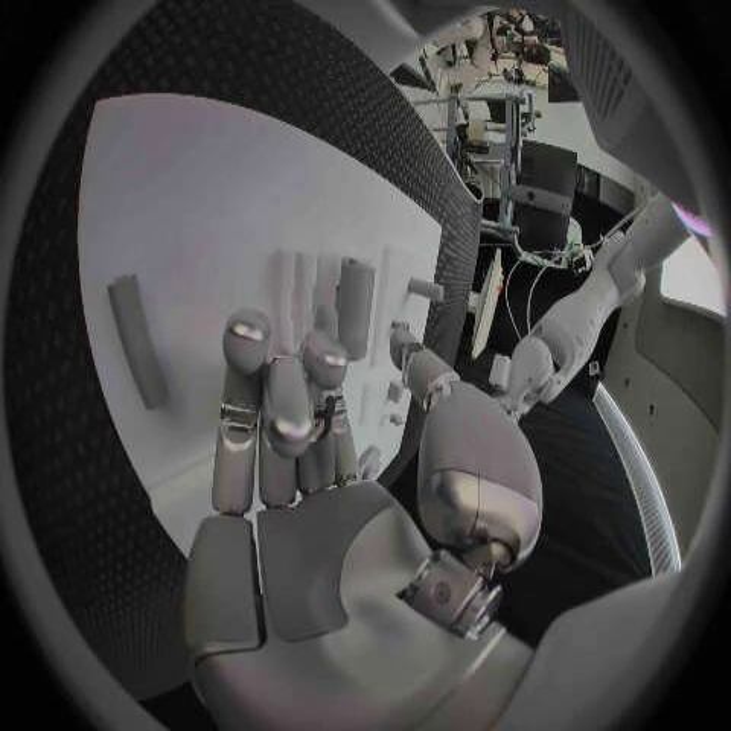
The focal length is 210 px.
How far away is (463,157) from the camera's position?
2.854ft

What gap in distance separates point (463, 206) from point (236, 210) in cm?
45.6

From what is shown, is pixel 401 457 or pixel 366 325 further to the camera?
pixel 401 457

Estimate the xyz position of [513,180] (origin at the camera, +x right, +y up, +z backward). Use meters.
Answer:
(0.819, 0.787, -0.736)

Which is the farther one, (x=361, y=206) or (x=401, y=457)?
(x=401, y=457)

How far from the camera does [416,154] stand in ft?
0.640

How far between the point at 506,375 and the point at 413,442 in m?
0.293

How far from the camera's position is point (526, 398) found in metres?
0.301

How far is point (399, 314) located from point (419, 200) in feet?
0.411

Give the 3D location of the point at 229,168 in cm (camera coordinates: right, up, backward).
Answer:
(-6.9, 8.3, -7.5)

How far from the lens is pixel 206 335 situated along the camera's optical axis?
3.73 inches

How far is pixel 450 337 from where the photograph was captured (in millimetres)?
525

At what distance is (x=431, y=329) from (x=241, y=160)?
14.59 inches

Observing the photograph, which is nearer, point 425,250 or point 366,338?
point 366,338

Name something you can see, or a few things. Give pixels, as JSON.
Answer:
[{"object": "flat grey bar", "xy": [140, 337]}]

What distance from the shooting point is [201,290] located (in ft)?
0.283

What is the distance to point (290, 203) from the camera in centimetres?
10.9

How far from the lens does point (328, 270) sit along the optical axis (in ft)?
0.490
